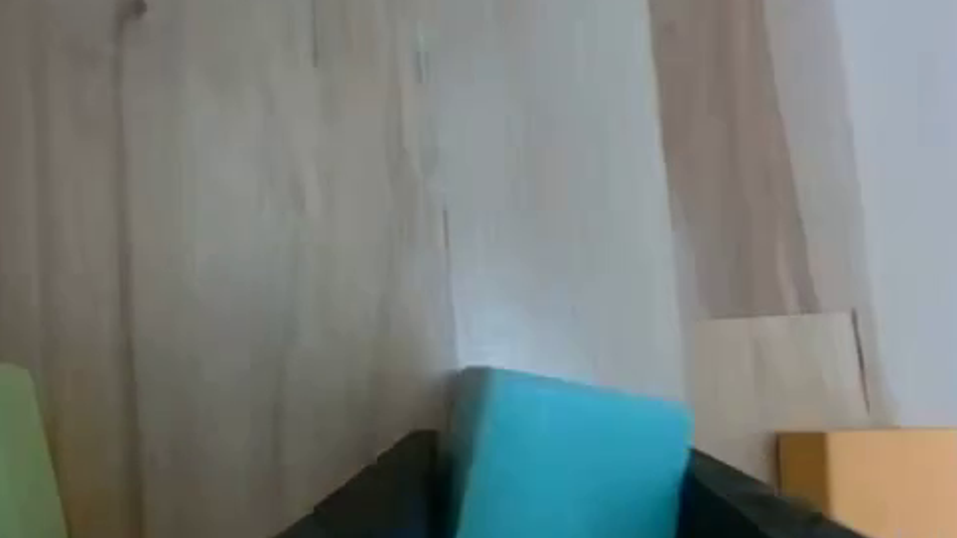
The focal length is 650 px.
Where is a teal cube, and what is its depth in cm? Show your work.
Location: (572, 451)
Edge pixels: (455, 476), (678, 505)
Apparent size = sqrt((678 - 455)^2 + (505 - 476)^2) = 225 px
Real size: about 3.1 cm
Distance from the camera = focal length * real size / apparent size = 650 * 3.1 / 225 = 9.0 cm
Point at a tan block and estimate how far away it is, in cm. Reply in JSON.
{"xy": [880, 477], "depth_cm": 11.2}
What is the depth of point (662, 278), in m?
0.12
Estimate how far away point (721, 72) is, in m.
0.13
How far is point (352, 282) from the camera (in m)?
0.11
